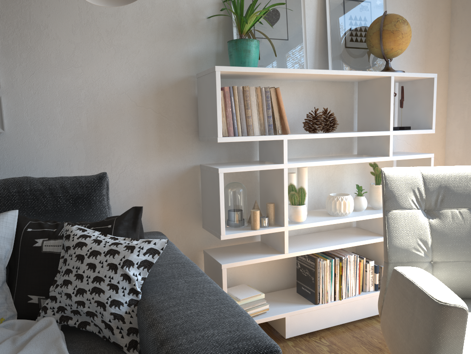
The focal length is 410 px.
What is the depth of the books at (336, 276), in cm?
202.9
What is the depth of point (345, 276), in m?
2.011
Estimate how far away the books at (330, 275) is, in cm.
202.4
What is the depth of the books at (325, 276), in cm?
200.6
